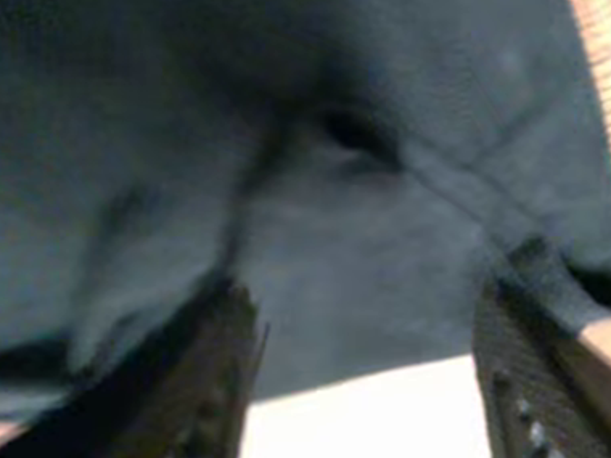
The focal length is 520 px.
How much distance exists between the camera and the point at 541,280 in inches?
4.96

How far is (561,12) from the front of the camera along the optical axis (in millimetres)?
88

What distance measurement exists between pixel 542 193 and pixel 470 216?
0.018 metres

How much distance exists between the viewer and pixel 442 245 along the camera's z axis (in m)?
0.133

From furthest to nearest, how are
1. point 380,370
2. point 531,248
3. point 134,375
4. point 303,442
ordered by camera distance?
point 303,442 > point 380,370 > point 531,248 > point 134,375

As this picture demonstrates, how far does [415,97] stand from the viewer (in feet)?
0.359

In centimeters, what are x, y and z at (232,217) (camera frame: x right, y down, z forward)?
(-2.0, -0.3, 15.2)

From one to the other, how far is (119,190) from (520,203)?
11.1 cm

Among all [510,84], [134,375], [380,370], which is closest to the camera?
[134,375]

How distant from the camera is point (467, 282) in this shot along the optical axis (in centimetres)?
13.8

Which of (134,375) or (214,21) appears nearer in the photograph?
(134,375)

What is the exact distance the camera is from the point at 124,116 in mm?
139

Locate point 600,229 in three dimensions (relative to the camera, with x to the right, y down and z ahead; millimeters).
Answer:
(68, 0, 113)

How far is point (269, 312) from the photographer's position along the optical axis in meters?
0.175

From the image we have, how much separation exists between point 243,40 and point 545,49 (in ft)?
0.203

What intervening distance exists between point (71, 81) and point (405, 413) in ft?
0.497

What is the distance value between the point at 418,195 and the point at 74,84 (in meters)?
0.090

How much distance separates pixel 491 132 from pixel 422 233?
1.37 inches

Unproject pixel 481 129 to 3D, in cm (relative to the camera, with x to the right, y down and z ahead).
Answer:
(3.8, -2.1, 10.8)

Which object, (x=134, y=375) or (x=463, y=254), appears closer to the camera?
(x=134, y=375)

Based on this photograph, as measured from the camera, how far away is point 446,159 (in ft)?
0.379

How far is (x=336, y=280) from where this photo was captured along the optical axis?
0.155 m

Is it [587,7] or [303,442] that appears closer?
[587,7]
